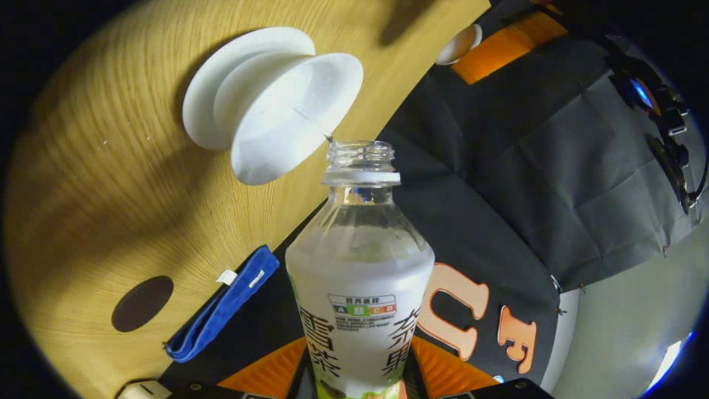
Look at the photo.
Please tell me the depth of the surface at column 409, row 237 as seen from the camera.
A) 2.0 inches
B) 3.0 inches
C) 1.4 inches
D) 4.5 inches
B
Please tell me the depth of the surface at column 471, row 343 as seen from the camera.
A) 20.7 inches
B) 12.9 inches
C) 33.3 inches
A
Please tell me the depth of the surface at column 508, row 108 as seen from the camera.
A) 27.7 inches
B) 53.6 inches
A
